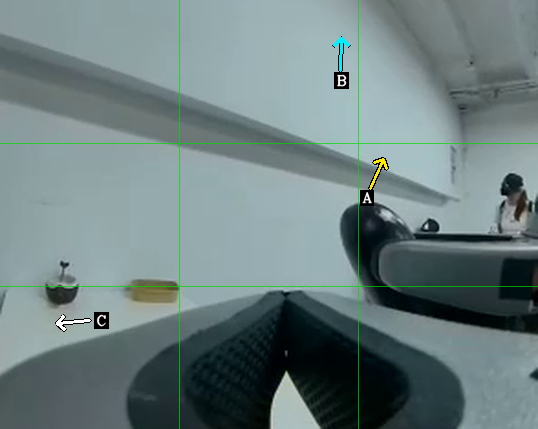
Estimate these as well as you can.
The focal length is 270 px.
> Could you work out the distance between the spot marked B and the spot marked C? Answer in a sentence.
The estimated distance from the spot marked C to the spot marked B is 1.96 m.
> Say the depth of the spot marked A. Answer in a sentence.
The distance between the camera and the spot marked A comes out to 1.96 m.
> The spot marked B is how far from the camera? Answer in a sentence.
Along the camera's viewing axis, the spot marked B is 1.50 m out.
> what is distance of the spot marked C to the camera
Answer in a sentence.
The spot marked C sits 0.65 m from the camera.
